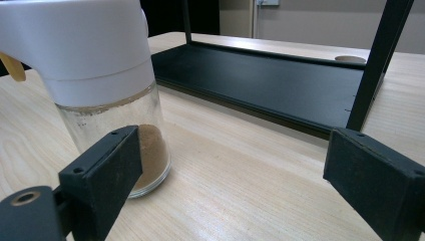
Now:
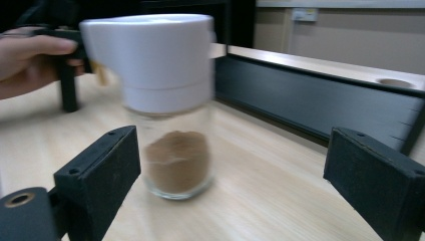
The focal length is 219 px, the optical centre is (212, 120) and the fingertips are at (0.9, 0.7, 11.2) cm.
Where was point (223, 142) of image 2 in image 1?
[182, 131]
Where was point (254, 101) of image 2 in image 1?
[215, 88]
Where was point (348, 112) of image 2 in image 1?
[308, 91]
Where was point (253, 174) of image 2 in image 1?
[216, 162]
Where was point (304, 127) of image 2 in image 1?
[268, 109]
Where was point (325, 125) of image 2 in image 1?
[287, 105]
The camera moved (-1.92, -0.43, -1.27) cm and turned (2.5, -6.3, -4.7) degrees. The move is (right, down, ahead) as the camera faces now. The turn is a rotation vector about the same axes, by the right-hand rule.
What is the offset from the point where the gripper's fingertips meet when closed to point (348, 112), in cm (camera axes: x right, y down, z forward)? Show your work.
In image 1: (308, 91)
Lens distortion: small
With the camera's turn undone = (308, 91) rotated by (-2.5, 6.3, 4.7) degrees = (340, 109)
Shift in x = 340 - 348 = -8 px, too small to triangulate
Depth by eye: about 26.9 cm
Right of the camera: about 16.9 cm
Down from the camera: about -0.9 cm
Offset = (right, down, depth) - fingertips = (16.9, -0.9, 26.9) - (0.9, 0.7, 11.2) = (16.0, -1.6, 15.7) cm
Between the fingers? no
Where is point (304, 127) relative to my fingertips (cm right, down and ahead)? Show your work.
In image 1: (268, 109)
Lens distortion: small
With the camera's turn undone = (268, 109) rotated by (-2.5, 6.3, 4.7) degrees = (295, 124)
Shift in x = 295 - 304 = -9 px, too small to triangulate
Depth by eye: about 25.3 cm
Right of the camera = (x - centre x) * depth / focal length = (304 - 212) * 25.3 / 219 = 10.6 cm
Down from the camera = (y - centre y) * depth / focal length = (127 - 120) * 25.3 / 219 = 0.8 cm
Offset = (right, down, depth) - fingertips = (10.6, 0.8, 25.3) - (0.9, 0.7, 11.2) = (9.7, 0.1, 14.1) cm
Between the fingers? no
